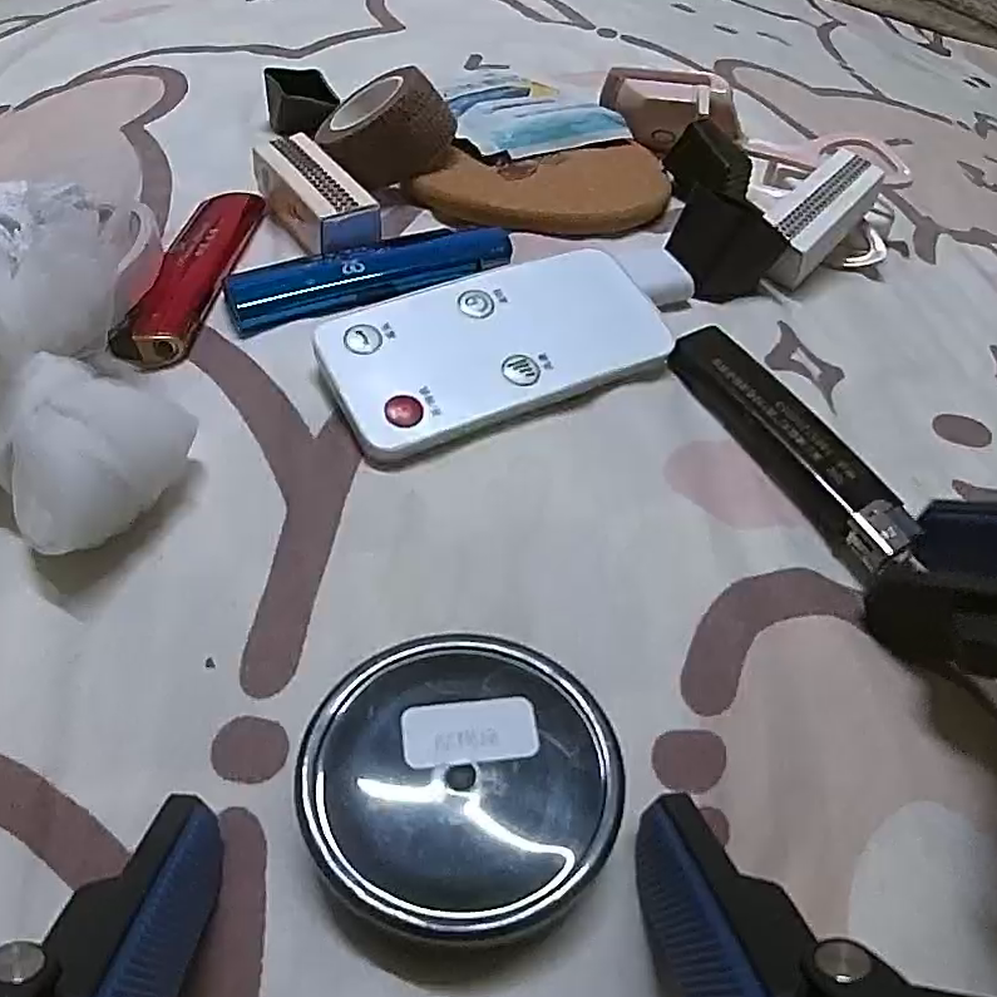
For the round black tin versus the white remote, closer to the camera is the round black tin.
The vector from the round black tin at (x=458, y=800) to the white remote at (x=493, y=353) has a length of 107 millimetres.
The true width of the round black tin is 48 millimetres.
